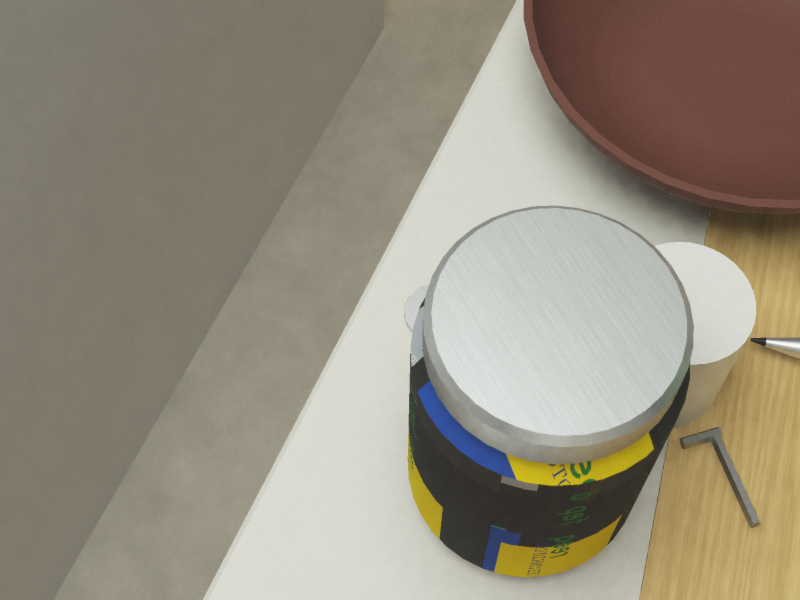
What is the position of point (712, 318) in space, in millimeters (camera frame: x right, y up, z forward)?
(89, -5, 367)

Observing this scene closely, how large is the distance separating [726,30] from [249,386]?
3.217ft

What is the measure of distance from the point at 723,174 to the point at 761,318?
0.177 feet

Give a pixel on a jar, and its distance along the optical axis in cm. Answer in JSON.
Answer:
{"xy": [543, 386], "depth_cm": 29.7}

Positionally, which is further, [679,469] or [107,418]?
[107,418]

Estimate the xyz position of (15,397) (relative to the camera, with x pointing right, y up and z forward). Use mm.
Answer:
(-310, -79, 1033)

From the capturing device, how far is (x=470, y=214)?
44.2cm

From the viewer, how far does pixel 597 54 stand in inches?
18.21

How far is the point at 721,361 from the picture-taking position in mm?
363

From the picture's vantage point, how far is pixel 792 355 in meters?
0.410

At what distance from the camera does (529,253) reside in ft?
1.029

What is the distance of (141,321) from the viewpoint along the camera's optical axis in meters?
1.226

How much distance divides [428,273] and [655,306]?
135 mm

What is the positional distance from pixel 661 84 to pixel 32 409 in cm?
75.0

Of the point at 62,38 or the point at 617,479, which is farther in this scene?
the point at 62,38

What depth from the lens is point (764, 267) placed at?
430 millimetres

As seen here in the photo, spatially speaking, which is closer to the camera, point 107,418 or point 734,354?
point 734,354

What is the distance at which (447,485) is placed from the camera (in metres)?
0.338
